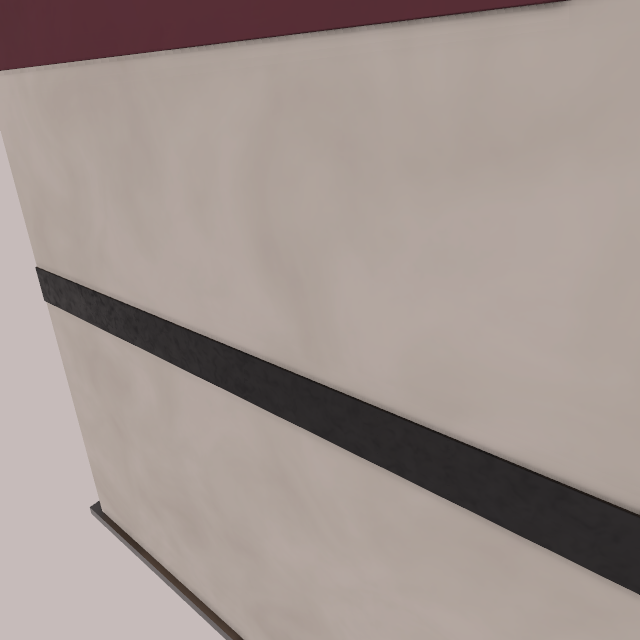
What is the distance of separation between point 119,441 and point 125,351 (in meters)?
0.512

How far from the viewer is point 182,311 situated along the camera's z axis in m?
1.043

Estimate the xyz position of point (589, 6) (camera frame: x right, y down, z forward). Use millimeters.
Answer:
(296, -344, 427)

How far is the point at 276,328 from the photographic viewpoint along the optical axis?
0.864 metres

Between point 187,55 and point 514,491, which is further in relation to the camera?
point 187,55

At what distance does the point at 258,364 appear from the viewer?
92.9 cm

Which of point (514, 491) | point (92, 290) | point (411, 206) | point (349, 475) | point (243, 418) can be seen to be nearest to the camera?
point (411, 206)

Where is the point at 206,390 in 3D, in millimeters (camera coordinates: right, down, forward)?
(-322, 200, 1103)

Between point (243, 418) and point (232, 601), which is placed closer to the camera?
point (243, 418)

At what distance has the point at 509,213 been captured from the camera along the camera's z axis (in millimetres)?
535

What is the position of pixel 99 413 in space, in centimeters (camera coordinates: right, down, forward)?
(-91.3, 38.7, 161.0)

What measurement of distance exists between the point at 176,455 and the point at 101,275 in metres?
0.648

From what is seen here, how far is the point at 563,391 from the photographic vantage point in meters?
0.571

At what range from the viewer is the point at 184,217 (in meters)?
0.915

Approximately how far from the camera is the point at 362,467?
2.803ft

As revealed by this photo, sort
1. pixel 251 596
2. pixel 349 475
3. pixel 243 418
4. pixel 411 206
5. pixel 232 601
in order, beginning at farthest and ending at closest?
pixel 232 601 → pixel 251 596 → pixel 243 418 → pixel 349 475 → pixel 411 206

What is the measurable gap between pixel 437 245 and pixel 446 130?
0.161 metres

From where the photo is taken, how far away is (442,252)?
60.4 centimetres

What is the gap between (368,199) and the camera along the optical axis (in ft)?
2.111

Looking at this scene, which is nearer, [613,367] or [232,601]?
[613,367]

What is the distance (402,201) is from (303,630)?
1347 millimetres

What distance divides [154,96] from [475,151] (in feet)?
2.286

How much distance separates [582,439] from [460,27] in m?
0.596
